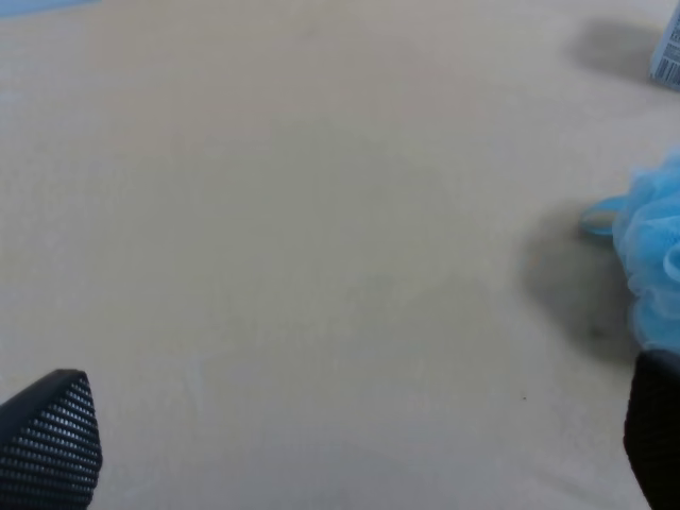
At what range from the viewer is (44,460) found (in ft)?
0.333

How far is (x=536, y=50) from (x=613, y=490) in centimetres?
35.5

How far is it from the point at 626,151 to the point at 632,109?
0.147 feet

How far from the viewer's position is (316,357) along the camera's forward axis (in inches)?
15.43

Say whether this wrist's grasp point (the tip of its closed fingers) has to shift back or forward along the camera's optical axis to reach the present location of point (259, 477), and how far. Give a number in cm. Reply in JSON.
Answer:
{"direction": "forward", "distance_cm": 23.3}

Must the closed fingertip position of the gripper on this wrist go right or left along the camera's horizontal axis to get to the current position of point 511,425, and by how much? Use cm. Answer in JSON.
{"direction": "right", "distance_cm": 9.0}

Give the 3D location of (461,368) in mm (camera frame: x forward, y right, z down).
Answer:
(384, 70, 66)

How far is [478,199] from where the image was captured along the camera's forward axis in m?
0.456

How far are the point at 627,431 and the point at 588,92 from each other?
443 mm

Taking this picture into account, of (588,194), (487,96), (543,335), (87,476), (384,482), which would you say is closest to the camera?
(87,476)

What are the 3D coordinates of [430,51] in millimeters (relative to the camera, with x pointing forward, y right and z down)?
(547, 74, -172)

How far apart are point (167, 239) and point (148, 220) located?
0.077 ft

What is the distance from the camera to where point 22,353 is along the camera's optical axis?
1.318ft

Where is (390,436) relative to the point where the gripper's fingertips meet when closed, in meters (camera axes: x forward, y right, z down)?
(0.243, 0.023, 0.072)

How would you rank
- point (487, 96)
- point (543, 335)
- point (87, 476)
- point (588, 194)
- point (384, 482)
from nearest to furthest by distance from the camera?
point (87, 476), point (384, 482), point (543, 335), point (588, 194), point (487, 96)

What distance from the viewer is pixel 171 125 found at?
0.510 m

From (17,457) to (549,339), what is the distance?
13.58 inches

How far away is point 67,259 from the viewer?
1.447 ft

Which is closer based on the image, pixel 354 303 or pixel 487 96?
pixel 354 303

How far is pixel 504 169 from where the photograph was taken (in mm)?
470

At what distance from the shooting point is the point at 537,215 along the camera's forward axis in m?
0.446

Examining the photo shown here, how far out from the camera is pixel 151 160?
19.27 inches

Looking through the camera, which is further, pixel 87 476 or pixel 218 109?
pixel 218 109

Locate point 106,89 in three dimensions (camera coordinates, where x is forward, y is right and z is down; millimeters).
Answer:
(536, -194, -137)

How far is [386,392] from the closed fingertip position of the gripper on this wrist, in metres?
0.263

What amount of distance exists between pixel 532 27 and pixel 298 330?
34.5cm

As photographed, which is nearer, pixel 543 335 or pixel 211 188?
pixel 543 335
